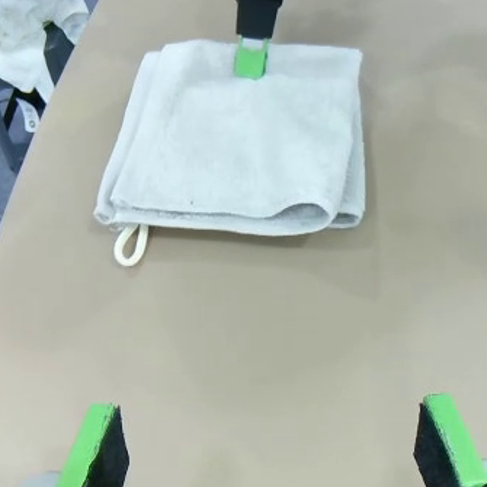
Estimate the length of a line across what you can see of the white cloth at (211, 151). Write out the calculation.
True size ≈ 18.9 cm
Edges: (112, 154), (362, 147)
Size in the image = sqrt((362 - 112)^2 + (154 - 147)^2) = 250 px
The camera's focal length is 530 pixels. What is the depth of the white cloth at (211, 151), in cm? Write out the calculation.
Depth = focal length * true size / size in the image = 530 * 18.9 / 250 = 40.1 cm
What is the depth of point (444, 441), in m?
0.110
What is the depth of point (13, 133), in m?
1.418
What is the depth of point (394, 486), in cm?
27.9
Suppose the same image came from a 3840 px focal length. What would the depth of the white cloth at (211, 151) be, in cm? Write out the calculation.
Depth = focal length * true size / size in the image = 3840 * 18.9 / 250 = 290.3 cm
